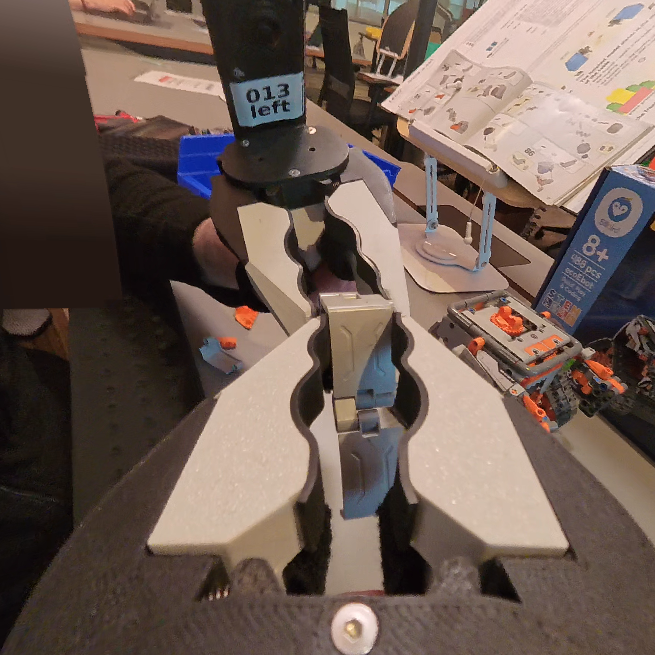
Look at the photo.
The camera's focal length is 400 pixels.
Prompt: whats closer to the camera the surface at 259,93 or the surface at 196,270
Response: surface at 259,93

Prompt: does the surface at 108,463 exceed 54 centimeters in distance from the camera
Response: No.

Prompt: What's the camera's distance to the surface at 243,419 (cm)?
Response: 8.7

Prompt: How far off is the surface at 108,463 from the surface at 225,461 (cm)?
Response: 26.7

